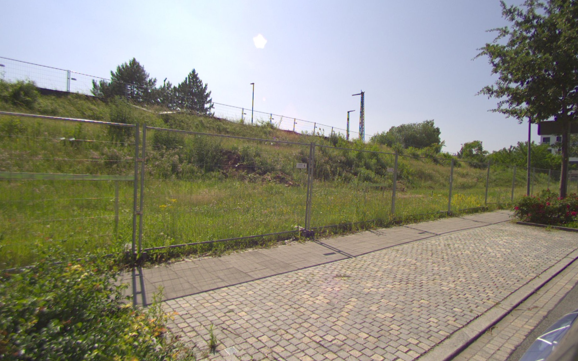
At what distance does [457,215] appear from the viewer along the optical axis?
11.7 m

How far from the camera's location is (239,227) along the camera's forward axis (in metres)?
6.80

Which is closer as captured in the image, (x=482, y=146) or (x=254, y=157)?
(x=254, y=157)

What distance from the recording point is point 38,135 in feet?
40.5

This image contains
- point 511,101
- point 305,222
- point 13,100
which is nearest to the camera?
point 305,222

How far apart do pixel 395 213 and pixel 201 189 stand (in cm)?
668

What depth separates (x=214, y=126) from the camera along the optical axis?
85.7 feet

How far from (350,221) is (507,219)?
21.0 feet

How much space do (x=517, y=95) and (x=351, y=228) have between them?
715cm

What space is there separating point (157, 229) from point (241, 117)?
988 inches

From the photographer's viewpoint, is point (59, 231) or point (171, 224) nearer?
point (59, 231)

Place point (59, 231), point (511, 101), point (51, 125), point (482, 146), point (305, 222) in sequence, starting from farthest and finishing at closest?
point (482, 146) > point (51, 125) > point (511, 101) > point (305, 222) > point (59, 231)

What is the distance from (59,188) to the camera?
8.17m

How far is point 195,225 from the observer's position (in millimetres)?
6437

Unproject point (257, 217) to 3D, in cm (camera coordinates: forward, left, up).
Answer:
(797, 76, -86)

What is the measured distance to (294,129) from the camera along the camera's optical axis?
118 feet

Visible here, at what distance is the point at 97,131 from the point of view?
14.3 meters

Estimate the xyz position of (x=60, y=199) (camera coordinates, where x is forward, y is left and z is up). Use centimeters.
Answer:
(794, 559, -46)

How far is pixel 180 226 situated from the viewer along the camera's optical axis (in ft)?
20.0

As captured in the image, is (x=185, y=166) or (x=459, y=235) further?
(x=185, y=166)

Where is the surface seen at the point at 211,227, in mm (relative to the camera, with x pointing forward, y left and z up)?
(6373, 1509, -884)

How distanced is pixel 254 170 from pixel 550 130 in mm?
13267

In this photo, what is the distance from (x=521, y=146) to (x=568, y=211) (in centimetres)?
7185
